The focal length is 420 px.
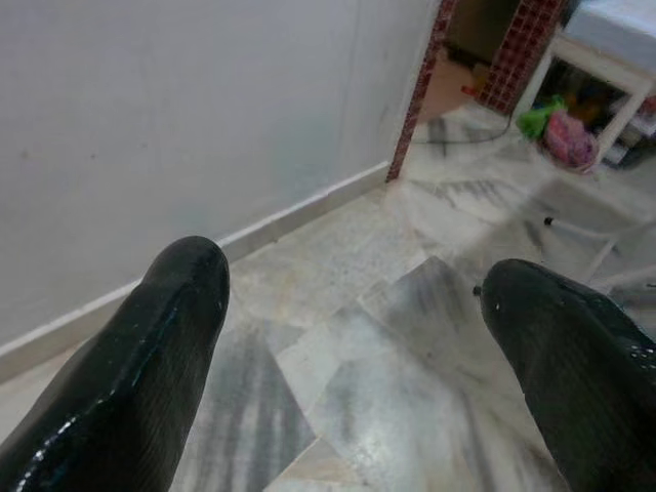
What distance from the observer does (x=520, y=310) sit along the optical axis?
8.9cm

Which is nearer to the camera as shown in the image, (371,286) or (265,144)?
(265,144)

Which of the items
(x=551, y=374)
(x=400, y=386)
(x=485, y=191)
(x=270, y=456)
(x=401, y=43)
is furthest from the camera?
(x=485, y=191)

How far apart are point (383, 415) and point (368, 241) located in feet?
1.701

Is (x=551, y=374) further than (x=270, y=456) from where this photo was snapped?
No

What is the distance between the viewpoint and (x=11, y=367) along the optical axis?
80.8 centimetres

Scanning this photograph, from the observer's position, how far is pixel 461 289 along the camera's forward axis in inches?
46.59

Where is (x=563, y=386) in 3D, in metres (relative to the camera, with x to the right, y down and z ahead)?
(0.041, 0.025, 0.073)

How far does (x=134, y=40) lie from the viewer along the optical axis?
638 millimetres

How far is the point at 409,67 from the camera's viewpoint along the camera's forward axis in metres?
1.193

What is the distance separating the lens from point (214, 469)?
0.786 meters

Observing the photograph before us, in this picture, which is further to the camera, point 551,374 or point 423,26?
point 423,26

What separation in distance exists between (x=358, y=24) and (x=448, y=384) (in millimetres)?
865

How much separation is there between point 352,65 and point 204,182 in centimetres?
46.4

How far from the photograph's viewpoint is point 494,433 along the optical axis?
0.915 meters

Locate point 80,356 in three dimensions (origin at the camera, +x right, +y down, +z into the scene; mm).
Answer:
(-37, 16, 61)

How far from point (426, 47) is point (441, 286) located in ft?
2.212

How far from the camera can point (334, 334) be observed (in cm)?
101.6

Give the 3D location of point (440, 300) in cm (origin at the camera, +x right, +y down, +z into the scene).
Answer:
(29.4, 15.0, 114.1)

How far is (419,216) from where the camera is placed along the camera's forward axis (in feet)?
4.513

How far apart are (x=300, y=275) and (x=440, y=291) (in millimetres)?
391

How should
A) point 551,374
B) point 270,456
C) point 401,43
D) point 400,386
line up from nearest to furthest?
1. point 551,374
2. point 270,456
3. point 400,386
4. point 401,43

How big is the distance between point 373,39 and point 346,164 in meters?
0.359
